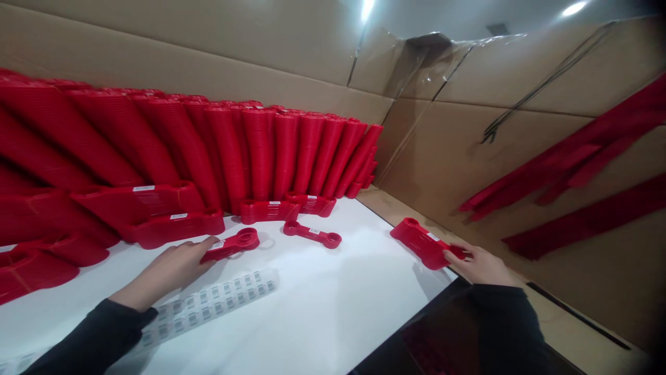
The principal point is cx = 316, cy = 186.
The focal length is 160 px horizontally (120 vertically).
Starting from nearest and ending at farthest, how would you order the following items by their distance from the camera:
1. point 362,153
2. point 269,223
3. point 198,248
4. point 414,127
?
point 198,248 → point 269,223 → point 362,153 → point 414,127

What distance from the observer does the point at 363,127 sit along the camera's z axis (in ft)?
1.53

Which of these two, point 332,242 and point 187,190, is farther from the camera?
point 332,242

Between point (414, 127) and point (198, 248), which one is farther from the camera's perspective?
point (414, 127)

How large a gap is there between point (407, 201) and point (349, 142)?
0.41 m

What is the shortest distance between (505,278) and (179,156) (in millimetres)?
618

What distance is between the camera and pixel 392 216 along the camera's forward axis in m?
0.56

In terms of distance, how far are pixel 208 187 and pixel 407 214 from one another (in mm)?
620

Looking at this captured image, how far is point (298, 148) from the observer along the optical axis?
41.1cm

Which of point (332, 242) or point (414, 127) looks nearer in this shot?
point (332, 242)

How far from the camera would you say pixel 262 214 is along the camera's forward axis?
0.43 meters

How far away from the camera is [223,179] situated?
0.38m

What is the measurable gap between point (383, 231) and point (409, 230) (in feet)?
0.24

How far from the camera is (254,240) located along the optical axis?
0.30 meters

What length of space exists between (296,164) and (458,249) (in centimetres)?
45.1

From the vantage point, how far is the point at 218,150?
0.33 metres

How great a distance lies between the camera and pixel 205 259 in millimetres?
286

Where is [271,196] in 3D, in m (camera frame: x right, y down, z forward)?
(-0.132, 0.039, 0.487)

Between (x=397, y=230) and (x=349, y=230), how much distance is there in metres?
0.13

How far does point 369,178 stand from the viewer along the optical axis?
2.233 feet

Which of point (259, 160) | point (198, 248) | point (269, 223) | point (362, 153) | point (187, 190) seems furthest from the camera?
point (362, 153)

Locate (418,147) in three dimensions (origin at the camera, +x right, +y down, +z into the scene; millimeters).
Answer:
(353, -182, 567)

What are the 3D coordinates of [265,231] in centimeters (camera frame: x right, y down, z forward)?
(-12.6, 15.1, 41.7)
